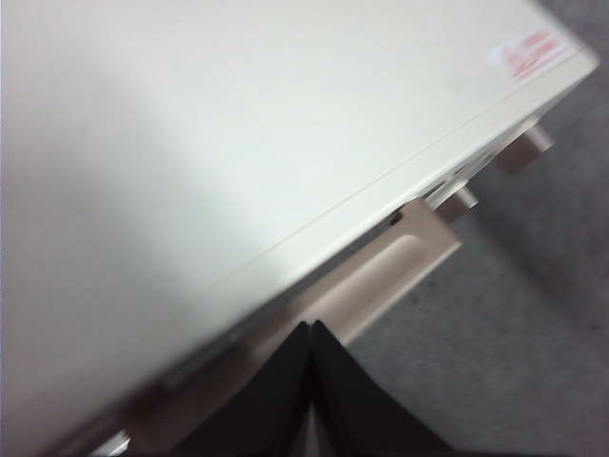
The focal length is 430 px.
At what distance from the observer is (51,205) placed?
4.49 inches

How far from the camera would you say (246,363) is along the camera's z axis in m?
0.14

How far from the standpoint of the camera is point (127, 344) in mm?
107

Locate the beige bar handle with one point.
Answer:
(382, 287)

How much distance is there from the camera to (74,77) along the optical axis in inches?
5.07

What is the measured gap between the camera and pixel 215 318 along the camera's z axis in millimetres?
114

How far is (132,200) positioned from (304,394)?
69 mm

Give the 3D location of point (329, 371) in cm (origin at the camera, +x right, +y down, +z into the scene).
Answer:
(0.4, 3.0, 9.0)

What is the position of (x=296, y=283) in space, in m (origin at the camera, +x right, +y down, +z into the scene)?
(-0.005, 0.016, 0.126)

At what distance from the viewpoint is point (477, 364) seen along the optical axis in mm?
356

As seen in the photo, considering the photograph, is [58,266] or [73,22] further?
[73,22]

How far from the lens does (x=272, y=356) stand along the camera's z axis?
99mm

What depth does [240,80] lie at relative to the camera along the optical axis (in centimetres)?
14.2

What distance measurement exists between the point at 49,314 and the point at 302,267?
0.211 ft

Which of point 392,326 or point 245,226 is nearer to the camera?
point 245,226

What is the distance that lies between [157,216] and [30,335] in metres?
0.04

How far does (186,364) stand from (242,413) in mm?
42

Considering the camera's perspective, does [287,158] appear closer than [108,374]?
No
